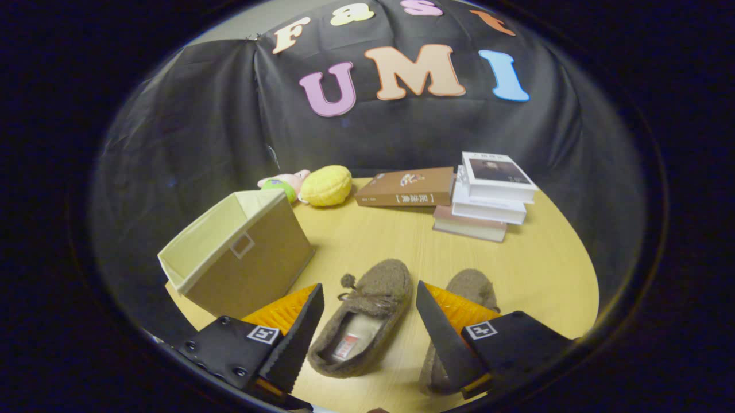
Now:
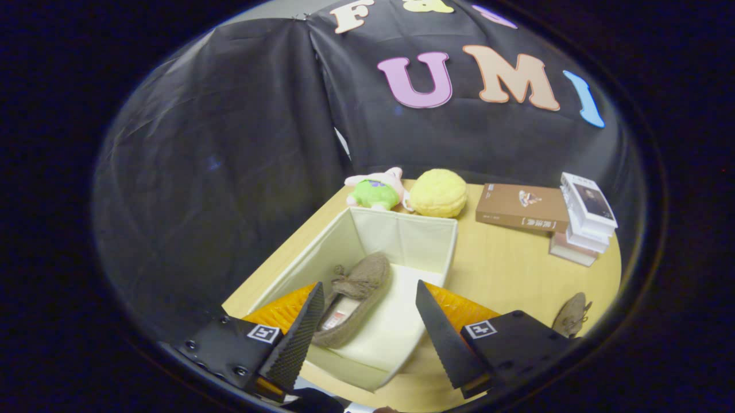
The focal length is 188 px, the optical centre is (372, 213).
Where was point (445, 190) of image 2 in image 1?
[323, 179]
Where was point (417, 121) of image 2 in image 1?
[330, 128]
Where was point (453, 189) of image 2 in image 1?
[330, 178]
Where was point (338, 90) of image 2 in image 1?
[268, 107]
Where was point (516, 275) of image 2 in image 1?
[386, 248]
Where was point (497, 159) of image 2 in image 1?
[403, 153]
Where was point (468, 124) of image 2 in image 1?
[372, 124]
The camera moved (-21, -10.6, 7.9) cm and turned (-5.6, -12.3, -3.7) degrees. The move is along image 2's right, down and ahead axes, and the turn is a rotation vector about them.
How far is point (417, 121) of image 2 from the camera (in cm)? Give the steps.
In image 1: (330, 128)
Lens distortion: too large to triangulate
Estimated depth: about 73.9 cm
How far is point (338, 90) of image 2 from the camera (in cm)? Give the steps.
In image 1: (268, 107)
Lens distortion: too large to triangulate
Estimated depth: about 76.1 cm
